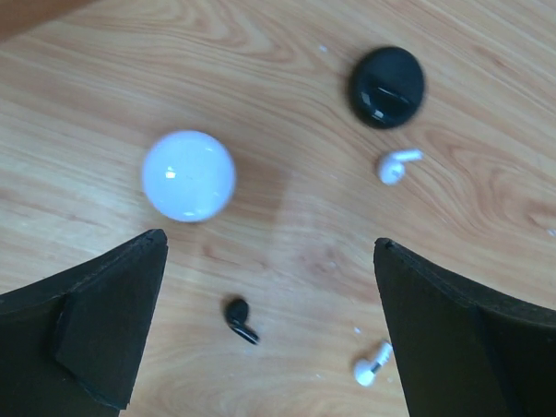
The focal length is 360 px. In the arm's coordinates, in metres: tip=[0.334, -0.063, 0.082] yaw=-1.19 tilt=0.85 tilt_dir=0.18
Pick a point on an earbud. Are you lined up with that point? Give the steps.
Earbud: at (391, 168)
Where the gripper would land if lowered vertically: (243, 223)
Error right in the picture ≈ 0.090 m
Error up in the picture ≈ 0.035 m
Picture right, in the arm's axes = (cos(yaw), sin(yaw)) = (cos(-1.19), sin(-1.19)) = (0.372, -0.928)
Picture up, in the arm's axes = (-sin(yaw), cos(yaw)) = (0.928, 0.372)
Move = error right × picture right + error up × picture up = 0.090 × (0.372, -0.928) + 0.035 × (0.928, 0.372) = (0.066, -0.070) m
New position = tip + move = (0.334, -0.063) + (0.066, -0.070) = (0.400, -0.133) m
Distance to move = √(0.066² + (-0.070)²) = 0.096 m
Lined up (within 0.02 m)? 0.096 ≥ 0.02, so no
